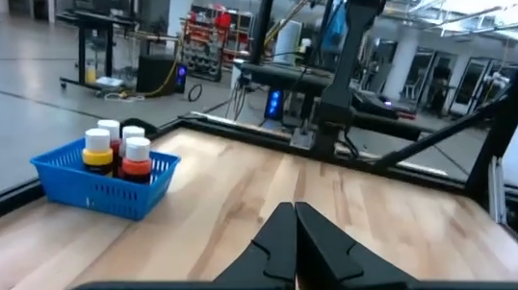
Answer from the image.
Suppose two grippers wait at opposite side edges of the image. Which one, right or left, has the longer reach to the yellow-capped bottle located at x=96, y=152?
right
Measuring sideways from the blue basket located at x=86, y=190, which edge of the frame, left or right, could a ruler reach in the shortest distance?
left
